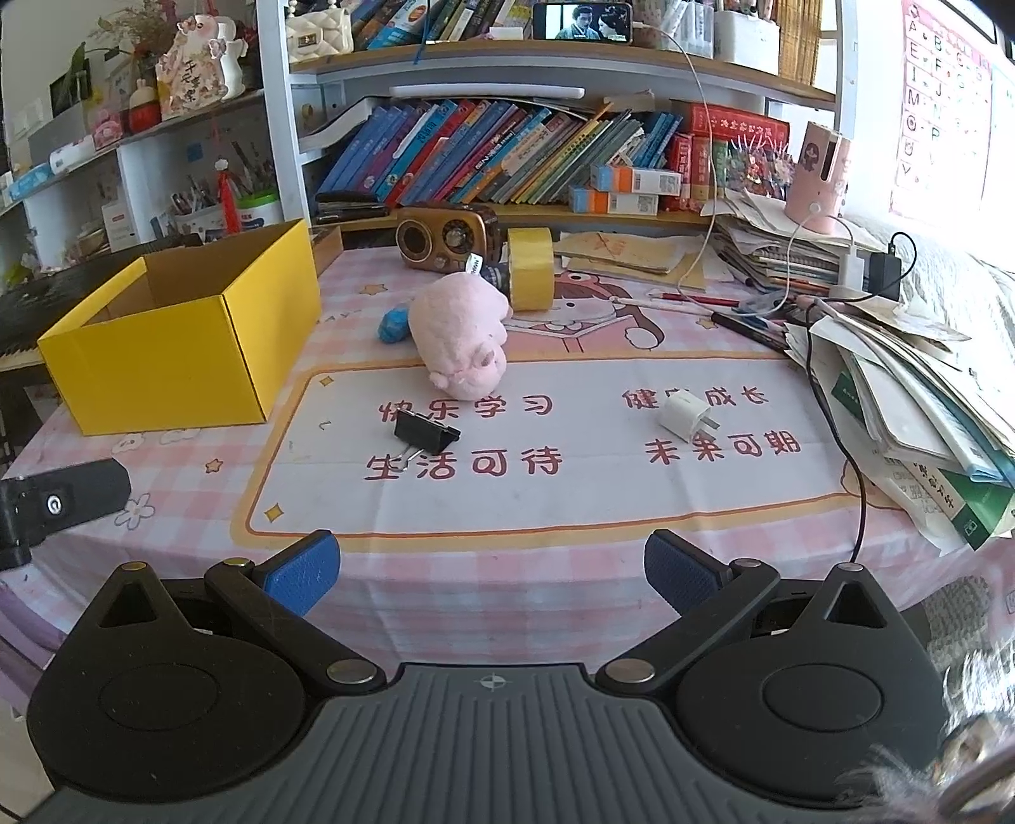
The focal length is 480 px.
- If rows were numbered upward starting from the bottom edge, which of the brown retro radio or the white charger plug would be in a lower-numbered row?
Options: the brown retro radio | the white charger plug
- the white charger plug
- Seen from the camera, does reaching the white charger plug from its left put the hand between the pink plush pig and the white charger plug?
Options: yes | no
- yes
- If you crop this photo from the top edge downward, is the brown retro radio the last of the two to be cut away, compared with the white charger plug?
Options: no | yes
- no
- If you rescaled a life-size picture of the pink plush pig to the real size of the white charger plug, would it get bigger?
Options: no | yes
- no
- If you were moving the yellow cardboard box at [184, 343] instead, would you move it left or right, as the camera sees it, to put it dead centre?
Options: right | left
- right
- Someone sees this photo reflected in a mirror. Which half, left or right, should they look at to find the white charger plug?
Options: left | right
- left
